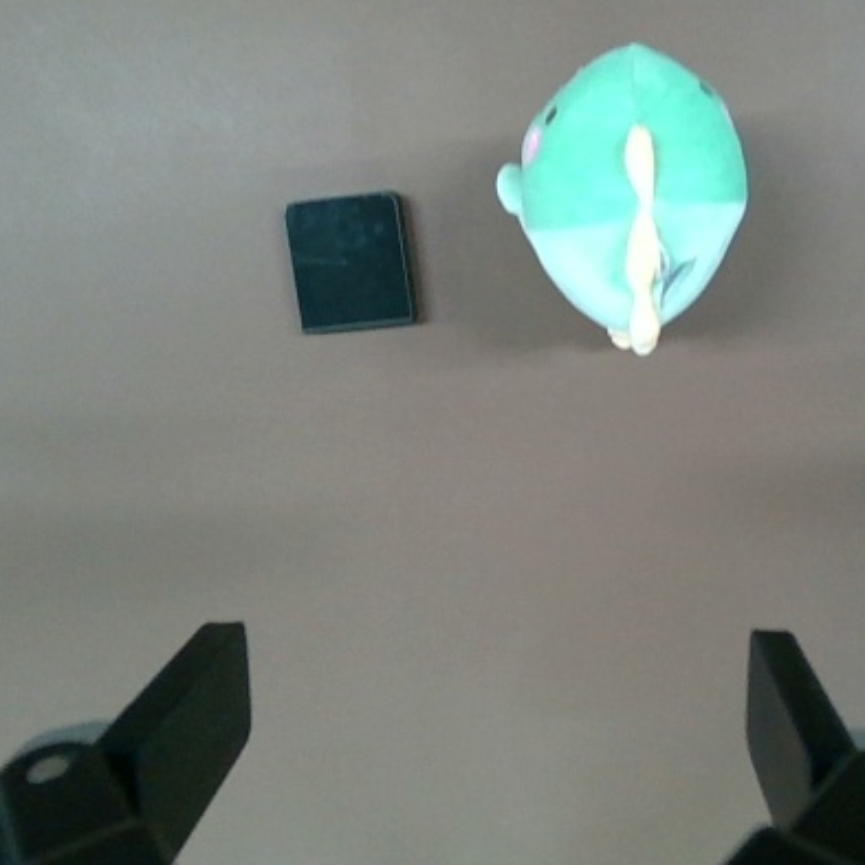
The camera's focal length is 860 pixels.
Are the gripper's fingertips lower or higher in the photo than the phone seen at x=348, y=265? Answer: Lower.
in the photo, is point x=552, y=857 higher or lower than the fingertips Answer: Lower.
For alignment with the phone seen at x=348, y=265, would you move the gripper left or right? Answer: Left.
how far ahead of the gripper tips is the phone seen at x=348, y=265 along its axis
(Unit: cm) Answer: About 38.7 cm.
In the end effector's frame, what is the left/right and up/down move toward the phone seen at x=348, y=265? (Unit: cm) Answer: Left by 12.1 cm; up by 6.3 cm.
